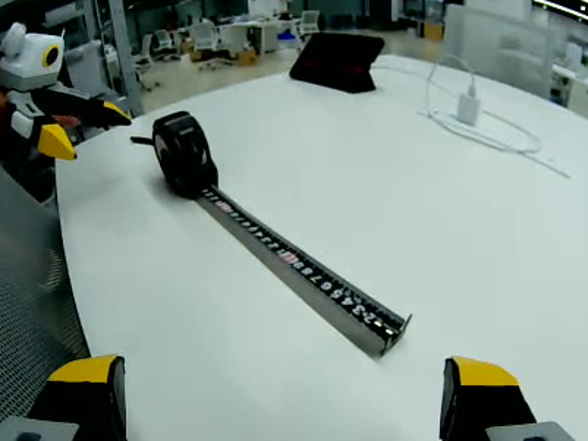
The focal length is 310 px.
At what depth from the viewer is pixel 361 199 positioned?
0.311 metres

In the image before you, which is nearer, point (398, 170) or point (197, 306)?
point (197, 306)

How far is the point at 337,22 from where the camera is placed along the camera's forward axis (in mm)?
4931

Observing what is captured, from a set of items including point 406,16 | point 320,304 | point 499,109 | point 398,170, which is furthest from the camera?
point 406,16

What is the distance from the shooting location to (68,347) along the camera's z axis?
196 millimetres

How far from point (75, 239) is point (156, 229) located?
4.07 inches

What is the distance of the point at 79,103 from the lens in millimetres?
287

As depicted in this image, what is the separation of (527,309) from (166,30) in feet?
19.897

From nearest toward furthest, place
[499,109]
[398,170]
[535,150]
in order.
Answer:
[398,170] < [535,150] < [499,109]

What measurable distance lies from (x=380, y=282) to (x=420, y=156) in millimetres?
223

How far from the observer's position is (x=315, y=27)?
4492 mm

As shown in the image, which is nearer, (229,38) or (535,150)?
(535,150)

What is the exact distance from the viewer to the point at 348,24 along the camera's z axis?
194.90 inches

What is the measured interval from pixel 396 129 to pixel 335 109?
0.409 ft

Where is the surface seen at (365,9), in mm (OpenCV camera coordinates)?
(1429, -4047, 4864)

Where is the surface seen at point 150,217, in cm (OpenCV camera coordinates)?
(-15.2, -0.2, 30.4)

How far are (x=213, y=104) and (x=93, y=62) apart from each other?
85.1 centimetres

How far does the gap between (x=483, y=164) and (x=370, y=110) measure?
22.7cm

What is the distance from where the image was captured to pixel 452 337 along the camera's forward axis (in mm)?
185

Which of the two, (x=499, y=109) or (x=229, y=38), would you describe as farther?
(x=229, y=38)

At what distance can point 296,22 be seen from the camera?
14.082ft

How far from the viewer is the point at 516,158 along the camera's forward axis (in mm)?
377

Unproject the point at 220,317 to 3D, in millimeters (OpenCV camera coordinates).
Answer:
(-52, 70, 210)
